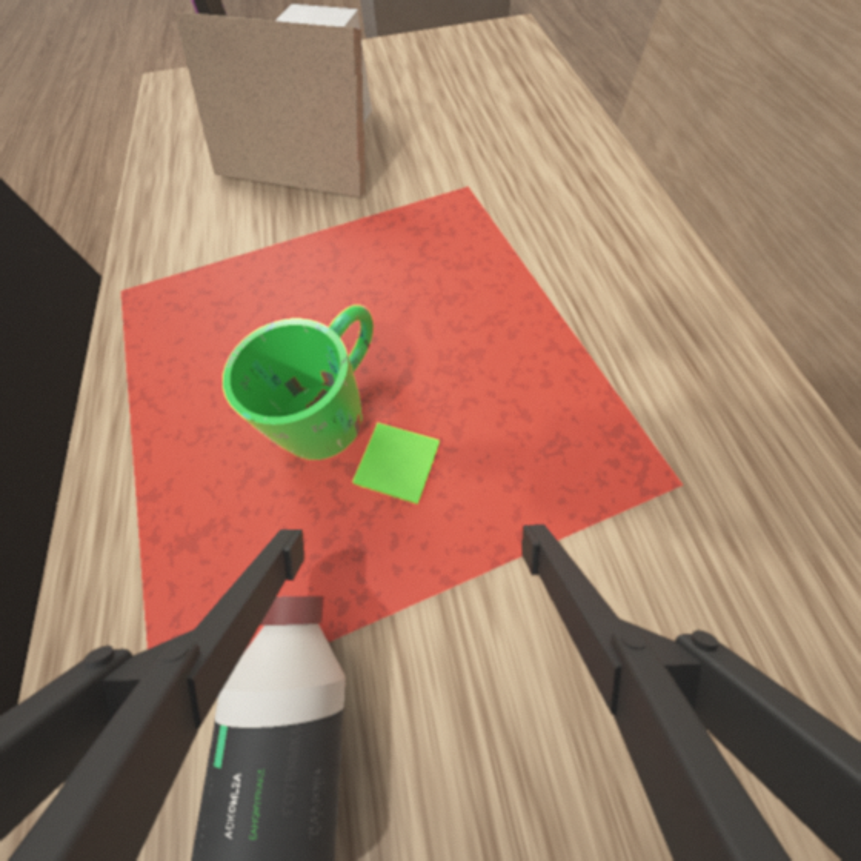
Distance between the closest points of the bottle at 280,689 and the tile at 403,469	0.07 m
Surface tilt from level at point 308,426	89°
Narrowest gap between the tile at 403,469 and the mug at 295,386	0.01 m
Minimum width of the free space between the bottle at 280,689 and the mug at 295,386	0.08 m
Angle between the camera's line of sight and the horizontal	65°
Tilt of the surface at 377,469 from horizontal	0°
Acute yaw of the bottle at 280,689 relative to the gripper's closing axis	90°
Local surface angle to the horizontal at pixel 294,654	42°
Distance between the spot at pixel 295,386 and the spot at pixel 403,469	0.10 m
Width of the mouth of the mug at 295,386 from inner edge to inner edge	0.06 m
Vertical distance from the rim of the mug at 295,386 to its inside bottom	0.06 m
